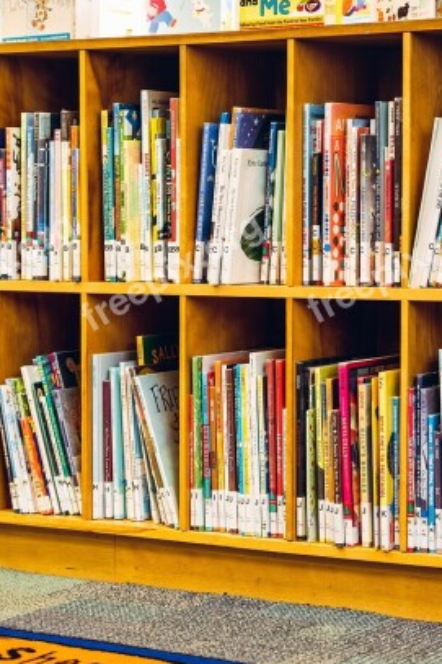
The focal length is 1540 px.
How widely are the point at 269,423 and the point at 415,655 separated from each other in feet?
1.98

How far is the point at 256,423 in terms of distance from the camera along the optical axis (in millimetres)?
3168

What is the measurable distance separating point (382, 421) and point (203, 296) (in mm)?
494

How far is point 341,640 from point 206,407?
1.97ft

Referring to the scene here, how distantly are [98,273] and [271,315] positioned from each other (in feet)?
1.40

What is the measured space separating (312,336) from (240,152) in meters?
0.41

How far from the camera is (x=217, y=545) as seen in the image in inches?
127

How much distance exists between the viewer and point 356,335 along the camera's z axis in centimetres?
336

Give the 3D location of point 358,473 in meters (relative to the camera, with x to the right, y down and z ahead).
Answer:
(0.27, 0.28, 3.05)

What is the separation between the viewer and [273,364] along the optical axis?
10.3 ft

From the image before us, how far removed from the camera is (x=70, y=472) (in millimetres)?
3403

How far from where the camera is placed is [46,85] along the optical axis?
3.58 meters

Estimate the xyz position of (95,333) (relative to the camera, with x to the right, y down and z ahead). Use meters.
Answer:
(-0.28, 0.00, 3.36)

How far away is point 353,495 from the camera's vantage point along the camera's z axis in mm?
3050

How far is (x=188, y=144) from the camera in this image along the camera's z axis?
3.20 meters

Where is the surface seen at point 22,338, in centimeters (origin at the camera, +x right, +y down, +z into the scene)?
(-46, 2, 354)

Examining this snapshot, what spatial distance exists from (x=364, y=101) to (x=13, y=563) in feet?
4.28

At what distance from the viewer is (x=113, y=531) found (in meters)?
3.31
